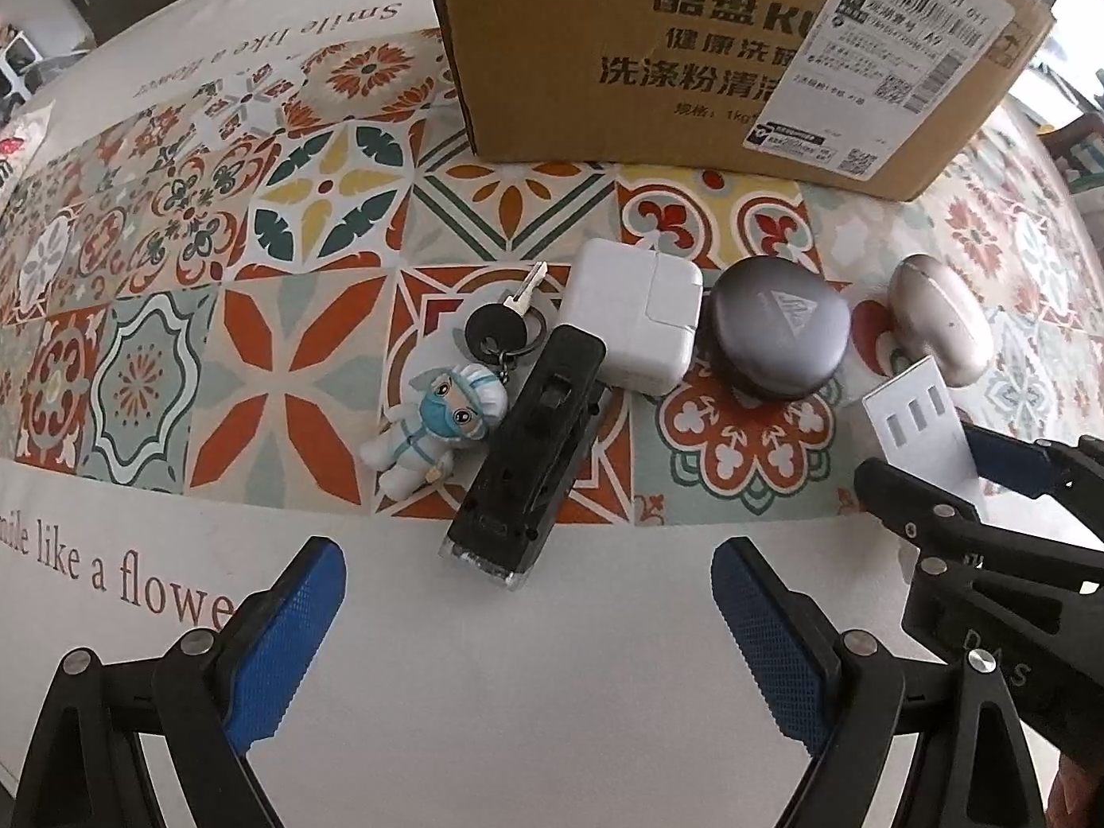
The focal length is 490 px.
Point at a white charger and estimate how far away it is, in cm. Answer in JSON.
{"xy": [632, 312], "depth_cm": 14.8}
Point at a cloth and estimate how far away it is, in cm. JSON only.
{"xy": [495, 701], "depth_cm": 14.5}
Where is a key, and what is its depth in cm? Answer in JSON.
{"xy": [447, 415], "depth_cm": 14.6}
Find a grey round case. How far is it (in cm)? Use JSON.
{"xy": [776, 328], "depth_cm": 14.5}
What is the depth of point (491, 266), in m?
0.19
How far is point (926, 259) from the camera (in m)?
0.15
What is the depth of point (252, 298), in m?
0.19
